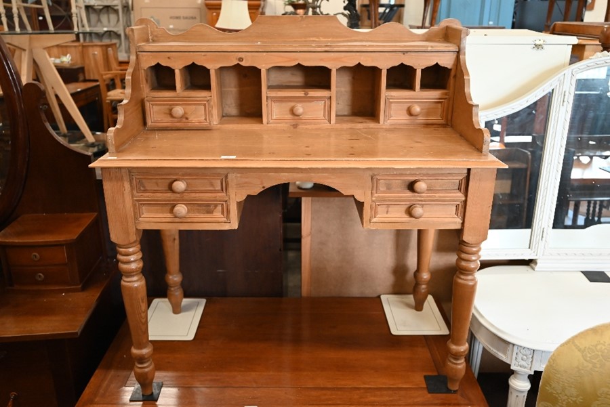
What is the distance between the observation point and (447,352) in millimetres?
1741

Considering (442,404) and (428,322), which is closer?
(442,404)

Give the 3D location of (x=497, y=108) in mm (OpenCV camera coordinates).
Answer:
(655, -324, 1774)

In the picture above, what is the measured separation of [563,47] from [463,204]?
0.84m

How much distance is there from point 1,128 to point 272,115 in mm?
956

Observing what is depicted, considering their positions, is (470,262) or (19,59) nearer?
(470,262)

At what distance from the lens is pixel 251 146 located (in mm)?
1478

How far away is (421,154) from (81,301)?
1207 millimetres

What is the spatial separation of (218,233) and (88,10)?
7.93 metres

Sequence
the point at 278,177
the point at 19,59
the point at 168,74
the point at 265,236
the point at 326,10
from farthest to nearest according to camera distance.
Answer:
the point at 326,10
the point at 19,59
the point at 265,236
the point at 168,74
the point at 278,177

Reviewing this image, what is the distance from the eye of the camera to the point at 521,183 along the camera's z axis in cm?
188

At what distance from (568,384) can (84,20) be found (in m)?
8.15

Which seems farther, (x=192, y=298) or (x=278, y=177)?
(x=192, y=298)

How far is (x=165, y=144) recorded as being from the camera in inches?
59.2

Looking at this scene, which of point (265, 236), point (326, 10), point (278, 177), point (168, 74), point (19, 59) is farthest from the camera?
point (326, 10)

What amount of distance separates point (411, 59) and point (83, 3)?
7.85m

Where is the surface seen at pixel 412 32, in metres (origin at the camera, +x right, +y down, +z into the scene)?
(0.34, -0.54, 1.66)

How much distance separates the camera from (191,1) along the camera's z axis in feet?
26.5

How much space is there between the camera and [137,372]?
5.11 feet

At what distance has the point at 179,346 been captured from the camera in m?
1.83

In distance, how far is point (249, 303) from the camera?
82.0 inches

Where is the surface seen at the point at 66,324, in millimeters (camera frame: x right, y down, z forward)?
(-740, 375, 1617)

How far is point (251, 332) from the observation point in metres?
1.90
